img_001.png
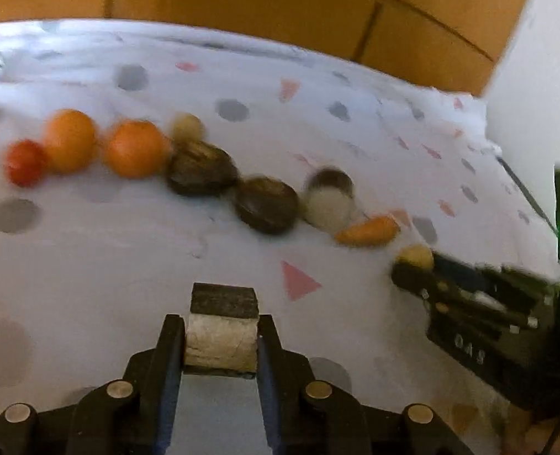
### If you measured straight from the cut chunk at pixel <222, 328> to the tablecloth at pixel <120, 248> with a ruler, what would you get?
It comes to 86 mm.

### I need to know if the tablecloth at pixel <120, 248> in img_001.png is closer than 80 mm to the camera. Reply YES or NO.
NO

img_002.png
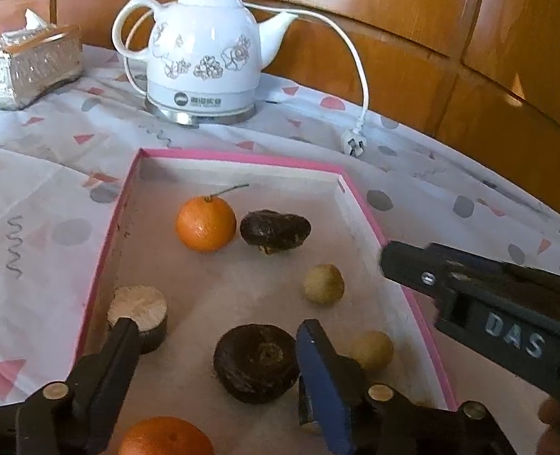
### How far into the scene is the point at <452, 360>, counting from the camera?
Around 206 mm.

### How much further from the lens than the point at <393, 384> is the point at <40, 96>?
The point at <40, 96> is farther by 200 mm.

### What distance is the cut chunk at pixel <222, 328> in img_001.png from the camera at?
Around 103 mm.

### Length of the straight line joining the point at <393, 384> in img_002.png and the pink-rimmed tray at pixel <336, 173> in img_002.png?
Somewhere around 187 mm.

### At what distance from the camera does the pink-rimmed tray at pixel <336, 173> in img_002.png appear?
Around 302 mm.

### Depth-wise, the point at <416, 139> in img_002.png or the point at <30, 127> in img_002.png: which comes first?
The nearer one is the point at <30, 127> in img_002.png.

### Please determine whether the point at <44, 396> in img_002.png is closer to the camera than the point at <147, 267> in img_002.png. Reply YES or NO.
YES

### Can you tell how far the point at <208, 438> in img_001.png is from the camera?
About 112 mm from the camera.

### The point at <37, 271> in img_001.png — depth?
About 129 mm from the camera.

